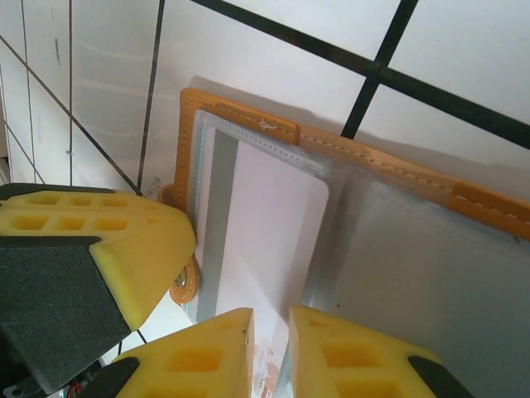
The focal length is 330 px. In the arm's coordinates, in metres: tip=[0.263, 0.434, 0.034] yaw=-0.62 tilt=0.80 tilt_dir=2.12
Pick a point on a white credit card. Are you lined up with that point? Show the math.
White credit card: pixel (265, 240)
Spot straight below the gripper: (290, 312)
Error right in the image ≈ -0.010 m
Error up in the image ≈ 0.021 m
Image right, in the arm's axes = (cos(yaw), sin(yaw)) = (cos(-0.62), sin(-0.62)) = (0.814, -0.581)
Image up, in the arm's axes = (-sin(yaw), cos(yaw)) = (0.581, 0.814)
Move = error right · image right + error up · image up = -0.010 · (0.814, -0.581) + 0.021 · (0.581, 0.814) = (0.004, 0.023) m
Goal = tip + move = (0.263, 0.434) + (0.004, 0.023) = (0.267, 0.457) m
Distance to move = √(0.004² + 0.023²) = 0.023 m
Lined up (within 0.02 m)? 0.023 ≥ 0.02, so no
